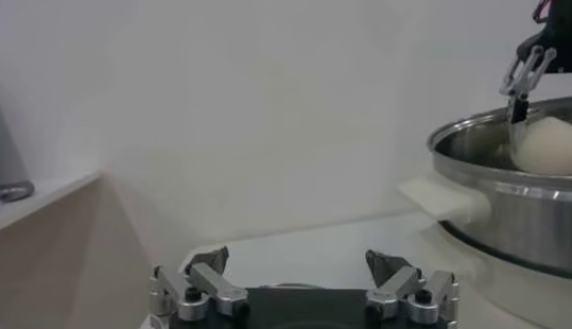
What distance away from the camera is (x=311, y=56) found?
65.2 cm

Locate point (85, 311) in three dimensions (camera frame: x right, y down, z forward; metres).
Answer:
(-0.493, 0.361, 0.840)

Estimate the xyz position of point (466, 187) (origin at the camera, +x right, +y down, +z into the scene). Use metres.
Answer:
(0.148, 0.019, 0.285)

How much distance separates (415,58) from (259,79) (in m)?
0.287

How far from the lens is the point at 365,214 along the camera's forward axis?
0.705 metres

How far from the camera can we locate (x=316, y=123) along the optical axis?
67.7 centimetres

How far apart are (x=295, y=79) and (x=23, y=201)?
0.533m

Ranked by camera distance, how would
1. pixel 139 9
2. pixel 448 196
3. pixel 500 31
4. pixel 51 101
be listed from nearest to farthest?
1. pixel 448 196
2. pixel 500 31
3. pixel 139 9
4. pixel 51 101

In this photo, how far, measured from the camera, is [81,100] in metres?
0.721

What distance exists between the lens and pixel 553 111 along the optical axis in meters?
0.416

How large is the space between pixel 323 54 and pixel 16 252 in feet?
2.770

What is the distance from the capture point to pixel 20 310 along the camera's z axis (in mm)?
862

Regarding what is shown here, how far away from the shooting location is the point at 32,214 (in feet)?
2.606

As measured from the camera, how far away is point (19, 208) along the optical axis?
22.40 inches

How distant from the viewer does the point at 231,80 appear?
0.677m

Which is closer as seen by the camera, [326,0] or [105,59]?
[326,0]

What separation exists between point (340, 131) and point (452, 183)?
0.385m

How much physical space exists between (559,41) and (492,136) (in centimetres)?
11.5

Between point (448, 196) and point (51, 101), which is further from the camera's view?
point (51, 101)

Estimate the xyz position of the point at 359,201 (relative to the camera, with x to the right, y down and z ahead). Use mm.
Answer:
(147, 73, 701)

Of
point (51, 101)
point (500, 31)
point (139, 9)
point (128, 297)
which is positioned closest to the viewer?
point (500, 31)

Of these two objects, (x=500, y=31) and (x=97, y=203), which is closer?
(x=500, y=31)

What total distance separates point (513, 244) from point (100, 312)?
2.960 ft
